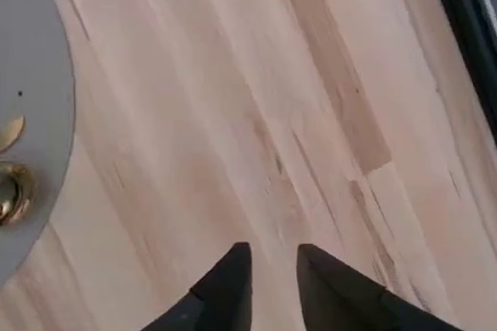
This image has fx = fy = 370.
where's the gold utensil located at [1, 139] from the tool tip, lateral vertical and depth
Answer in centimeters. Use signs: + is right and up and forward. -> (-18.3, 0.3, 16.3)
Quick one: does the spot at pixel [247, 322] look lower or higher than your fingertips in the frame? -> Lower.
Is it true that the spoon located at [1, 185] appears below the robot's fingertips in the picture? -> No.
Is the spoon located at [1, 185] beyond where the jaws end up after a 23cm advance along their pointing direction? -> No.
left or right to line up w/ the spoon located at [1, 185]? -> left
